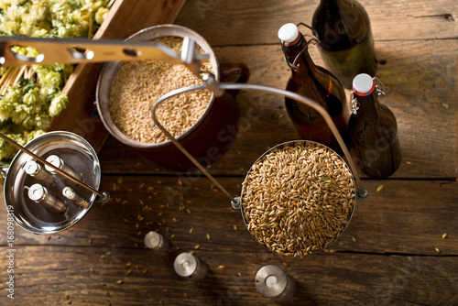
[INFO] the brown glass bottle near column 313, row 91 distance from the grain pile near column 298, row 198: 0.135 metres
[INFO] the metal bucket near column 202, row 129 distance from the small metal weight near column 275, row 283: 0.217 metres
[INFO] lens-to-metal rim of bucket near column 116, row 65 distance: 0.926 metres
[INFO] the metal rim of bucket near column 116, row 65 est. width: 0.181 metres
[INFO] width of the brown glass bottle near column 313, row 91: 0.072 metres
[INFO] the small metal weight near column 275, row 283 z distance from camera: 0.810 metres
